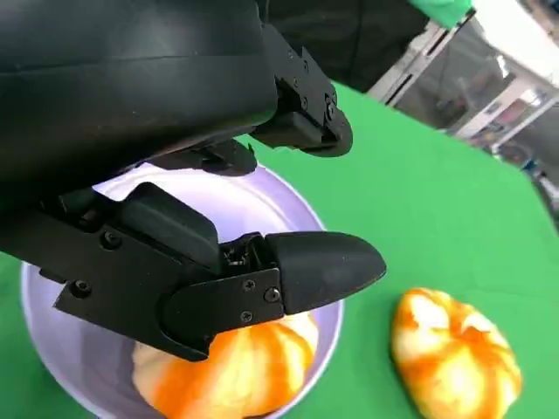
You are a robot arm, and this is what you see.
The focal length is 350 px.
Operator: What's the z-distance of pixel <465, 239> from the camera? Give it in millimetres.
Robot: Maybe 399 millimeters.
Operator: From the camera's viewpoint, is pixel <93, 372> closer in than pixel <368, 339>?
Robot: Yes
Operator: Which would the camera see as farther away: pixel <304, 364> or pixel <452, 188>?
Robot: Pixel <452, 188> is further away.
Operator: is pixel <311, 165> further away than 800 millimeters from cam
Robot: No
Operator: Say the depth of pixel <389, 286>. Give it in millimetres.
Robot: I'd say 307 millimeters.
